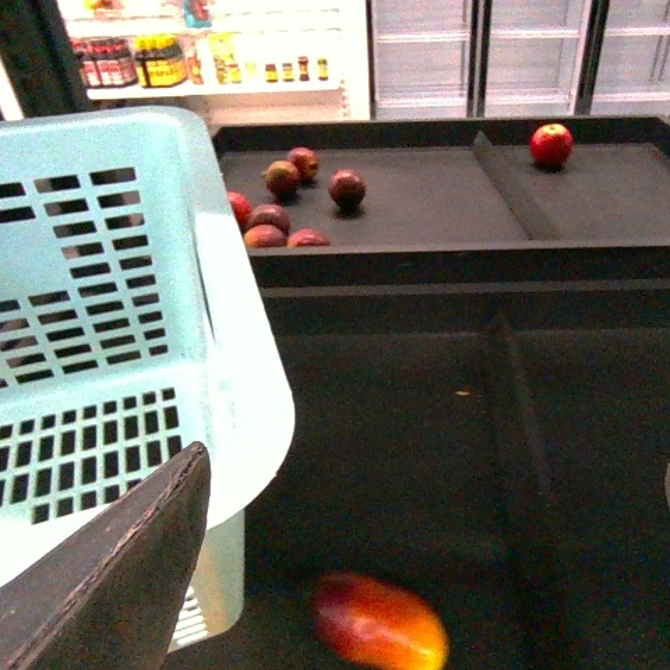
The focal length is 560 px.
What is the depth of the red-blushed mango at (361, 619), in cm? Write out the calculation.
Actual size ≈ 11.2 cm
Endpoints: (311, 604), (448, 646)
Size in pixels = √((448 - 311)² + (646 - 604)²) = 143 px
Depth = focal length × actual size / size in pixels = 560 × 11.2 / 143 = 43.9 cm
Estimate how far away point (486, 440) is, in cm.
62.7
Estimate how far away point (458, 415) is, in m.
0.659
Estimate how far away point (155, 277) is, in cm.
38.1
